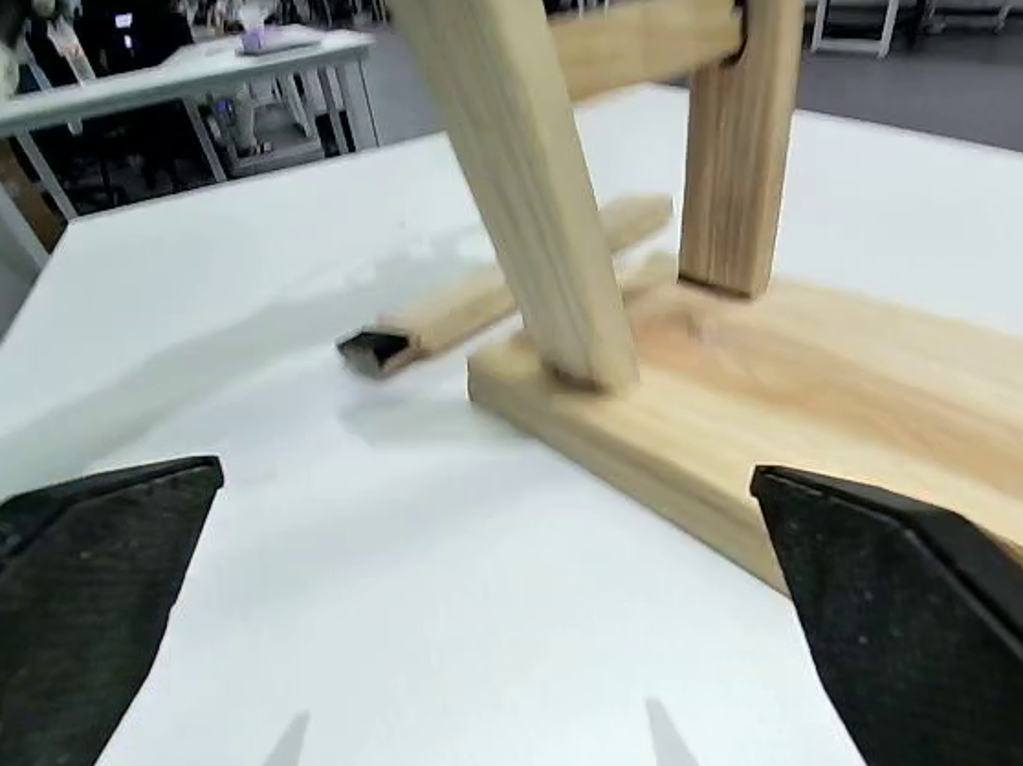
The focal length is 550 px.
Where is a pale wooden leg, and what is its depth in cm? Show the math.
Position in the image: (743, 99)
Opposite edges: (690, 125), (789, 129)
Apparent size = √((789 − 690)² + (129 − 125)²) = 99 px
Actual size ≈ 3.9 cm
Depth = focal length × actual size ÷ apparent size = 550 × 3.9 ÷ 99 = 21.7 cm
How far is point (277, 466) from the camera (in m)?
0.233
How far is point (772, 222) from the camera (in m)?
0.243
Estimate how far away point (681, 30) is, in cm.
19.2
